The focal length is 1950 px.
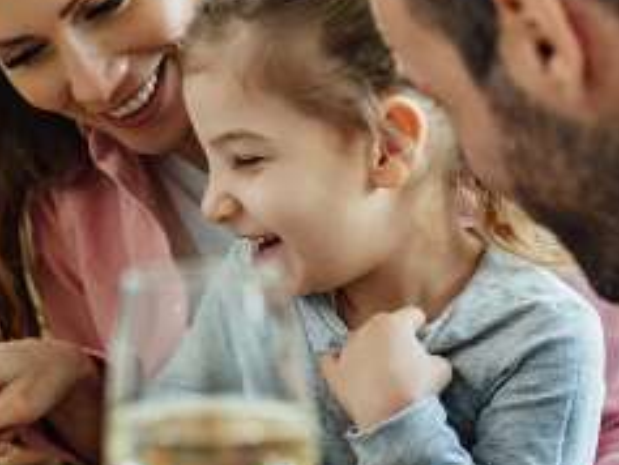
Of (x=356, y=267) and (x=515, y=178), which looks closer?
(x=515, y=178)

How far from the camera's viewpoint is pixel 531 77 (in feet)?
4.01

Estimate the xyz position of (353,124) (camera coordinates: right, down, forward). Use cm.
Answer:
(4, -10, 177)

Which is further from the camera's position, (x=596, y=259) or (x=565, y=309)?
(x=565, y=309)

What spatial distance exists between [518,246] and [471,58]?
0.61m

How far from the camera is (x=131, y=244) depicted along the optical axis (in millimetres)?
2237

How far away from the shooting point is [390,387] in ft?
5.19

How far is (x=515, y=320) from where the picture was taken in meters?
1.72

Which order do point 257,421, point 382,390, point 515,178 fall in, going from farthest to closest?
point 382,390 → point 515,178 → point 257,421

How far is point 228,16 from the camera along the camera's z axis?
178 centimetres

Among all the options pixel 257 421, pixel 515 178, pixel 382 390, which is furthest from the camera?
pixel 382 390

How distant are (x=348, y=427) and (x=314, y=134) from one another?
264mm

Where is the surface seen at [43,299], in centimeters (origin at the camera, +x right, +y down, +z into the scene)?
(-32, 8, 232)

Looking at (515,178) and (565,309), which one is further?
(565,309)

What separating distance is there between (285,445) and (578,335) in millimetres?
859

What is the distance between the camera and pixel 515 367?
1.70m

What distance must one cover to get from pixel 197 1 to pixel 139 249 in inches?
13.2

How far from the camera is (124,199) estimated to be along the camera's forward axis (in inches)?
88.8

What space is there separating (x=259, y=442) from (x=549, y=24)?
0.41 meters

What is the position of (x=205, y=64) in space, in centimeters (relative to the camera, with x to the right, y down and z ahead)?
(-9, -15, 177)

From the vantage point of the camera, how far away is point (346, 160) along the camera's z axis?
5.82 ft

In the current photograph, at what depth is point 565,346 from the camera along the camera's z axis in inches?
66.8

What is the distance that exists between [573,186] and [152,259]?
3.19 ft
